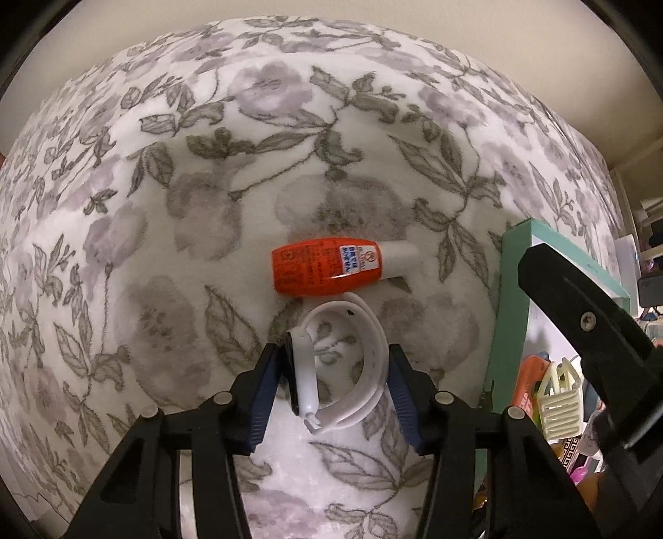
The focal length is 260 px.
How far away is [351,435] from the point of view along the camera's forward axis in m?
0.100

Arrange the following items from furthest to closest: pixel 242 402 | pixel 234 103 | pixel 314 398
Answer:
pixel 234 103 → pixel 314 398 → pixel 242 402

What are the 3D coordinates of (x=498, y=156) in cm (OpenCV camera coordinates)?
(11.9, -9.1, 13.4)

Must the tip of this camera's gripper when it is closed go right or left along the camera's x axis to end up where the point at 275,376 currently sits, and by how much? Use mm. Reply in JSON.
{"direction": "left", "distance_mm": 22}

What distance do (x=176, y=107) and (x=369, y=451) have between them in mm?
232

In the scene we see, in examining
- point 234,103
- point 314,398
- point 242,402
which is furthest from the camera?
point 234,103

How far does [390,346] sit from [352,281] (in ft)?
0.109

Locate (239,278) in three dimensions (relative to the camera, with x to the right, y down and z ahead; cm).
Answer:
(-3.9, -0.3, 10.6)

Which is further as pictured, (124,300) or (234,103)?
(234,103)

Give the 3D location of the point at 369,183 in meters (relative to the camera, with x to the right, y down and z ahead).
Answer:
(0.020, -0.051, 0.119)

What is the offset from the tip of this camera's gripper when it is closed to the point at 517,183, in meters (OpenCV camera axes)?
(0.132, -0.106, 0.002)

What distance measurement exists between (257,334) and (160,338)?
0.160 ft

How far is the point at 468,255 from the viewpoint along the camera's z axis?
11.8 centimetres

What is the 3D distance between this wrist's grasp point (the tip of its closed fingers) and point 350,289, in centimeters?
4.2

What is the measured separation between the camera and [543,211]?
133 millimetres

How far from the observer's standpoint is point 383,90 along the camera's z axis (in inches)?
5.19

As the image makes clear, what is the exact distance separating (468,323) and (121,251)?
0.184 metres

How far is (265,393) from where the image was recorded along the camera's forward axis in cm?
8.5

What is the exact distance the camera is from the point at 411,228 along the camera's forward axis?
0.117 m

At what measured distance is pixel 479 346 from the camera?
0.366 ft

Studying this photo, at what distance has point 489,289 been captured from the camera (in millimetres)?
117

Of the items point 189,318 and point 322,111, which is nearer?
point 189,318

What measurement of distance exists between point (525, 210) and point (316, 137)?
0.143 meters

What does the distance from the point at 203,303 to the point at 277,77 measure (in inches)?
5.90

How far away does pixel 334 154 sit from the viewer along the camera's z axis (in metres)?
0.120

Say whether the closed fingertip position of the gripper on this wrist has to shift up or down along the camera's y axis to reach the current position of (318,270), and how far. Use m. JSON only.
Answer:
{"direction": "up", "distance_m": 0.040}

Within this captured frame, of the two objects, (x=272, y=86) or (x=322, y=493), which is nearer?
(x=322, y=493)
